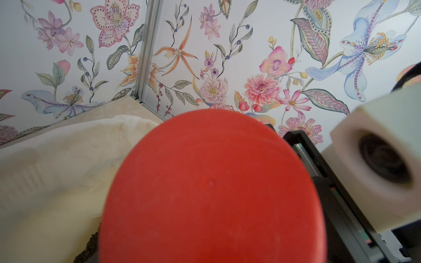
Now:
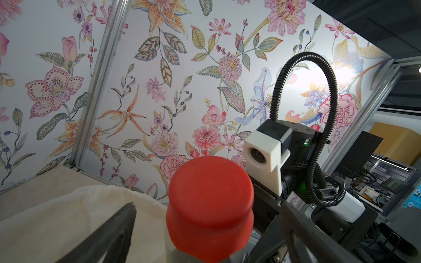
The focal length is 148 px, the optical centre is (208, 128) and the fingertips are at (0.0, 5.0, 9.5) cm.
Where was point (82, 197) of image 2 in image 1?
[121, 124]
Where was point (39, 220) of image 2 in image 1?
[84, 135]
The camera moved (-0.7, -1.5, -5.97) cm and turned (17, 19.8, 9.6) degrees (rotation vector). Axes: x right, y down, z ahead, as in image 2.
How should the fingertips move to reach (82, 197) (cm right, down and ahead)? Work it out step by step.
Match in image 1: (121, 124)
Lens distortion: small
Without the rotation = (121, 124) rotated by (-17, -19.8, -9.6) degrees = (25, 203)
Parallax in x = 25 − 82 = -57 px
Pixels from centre = 25 − 208 = -183 px
Depth = (focal length × move right − pixels from centre × move ahead) ÷ parallax = (148 × (-0.7) − (-183) × (-5.97)) ÷ (-57) = (-103.6 − 1092.51) ÷ (-57) = -1196.11 ÷ (-57) = 21.0 cm
Right of the camera ≈ -18.0 cm
Down from the camera ≈ 9.1 cm
From the fingertips = (right, down, depth) − fingertips = (-18.0, 9.1, 21.0) − (0.0, 5.0, 9.5) = (-18.0, 4.1, 11.5) cm
Would the fingertips close on that exact spot? no
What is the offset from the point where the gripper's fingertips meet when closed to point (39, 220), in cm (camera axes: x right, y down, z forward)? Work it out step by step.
Match in image 1: (84, 135)
Lens distortion: small
Without the rotation = (84, 135) rotated by (-17, -19.8, -9.6) degrees = (-63, 242)
Parallax in x = -63 − 39 = -102 px
Pixels from centre = -63 − 208 = -271 px
Depth = (focal length × move right − pixels from centre × move ahead) ÷ parallax = (148 × (-0.7) − (-271) × (-5.97)) ÷ (-102) = (-103.6 − 1617.87) ÷ (-102) = -1721.47 ÷ (-102) = 16.9 cm
Right of the camera ≈ -19.4 cm
Down from the camera ≈ 9.9 cm
From the fingertips = (right, down, depth) − fingertips = (-19.4, 9.9, 16.9) − (0.0, 5.0, 9.5) = (-19.4, 4.9, 7.4) cm
Would the fingertips close on that exact spot? no
